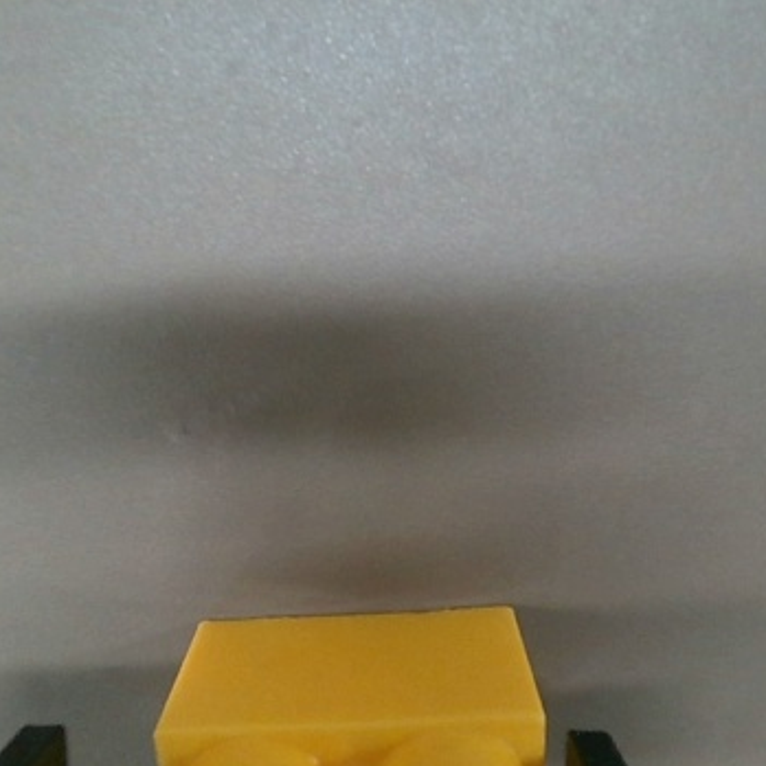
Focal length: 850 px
sideways and up-down end effector shift to the small orange-yellow plastic block	right 1.0 cm; up 1.4 cm
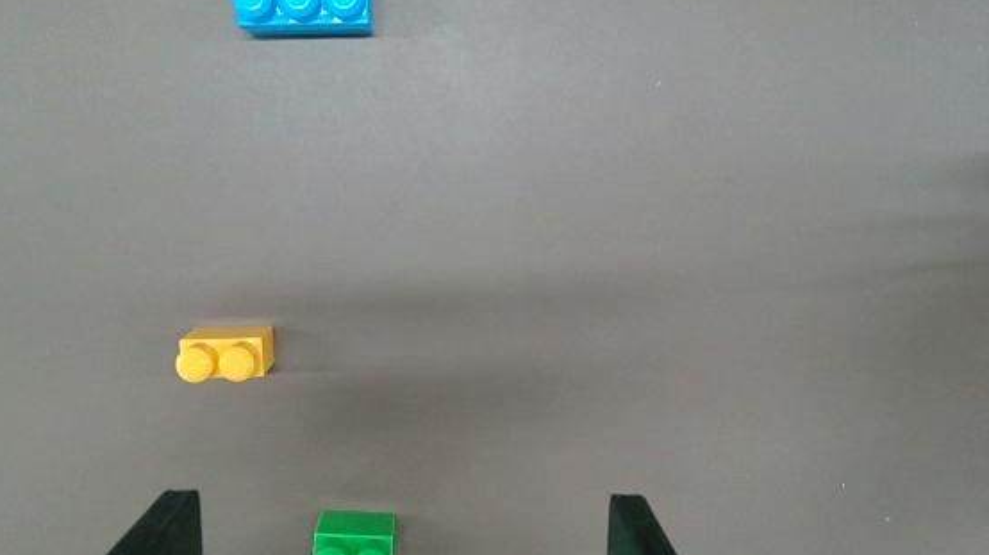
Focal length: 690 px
sideways and up-down end effector shift to the blue three-stud brick	left 11.6 cm; up 20.3 cm
